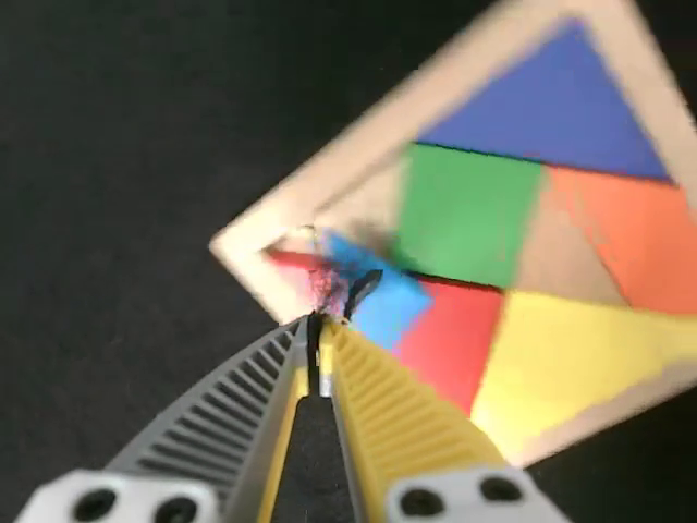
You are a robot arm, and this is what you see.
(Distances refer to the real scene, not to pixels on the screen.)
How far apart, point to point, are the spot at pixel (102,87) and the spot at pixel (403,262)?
~9.2cm

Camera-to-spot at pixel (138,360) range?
~16.4cm

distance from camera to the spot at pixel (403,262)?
~13.7cm

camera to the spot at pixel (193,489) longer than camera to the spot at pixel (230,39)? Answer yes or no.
no

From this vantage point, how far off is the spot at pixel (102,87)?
~13.0cm

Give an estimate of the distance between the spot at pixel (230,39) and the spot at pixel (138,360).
~10.5cm

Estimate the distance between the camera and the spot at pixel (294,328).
~12.0cm

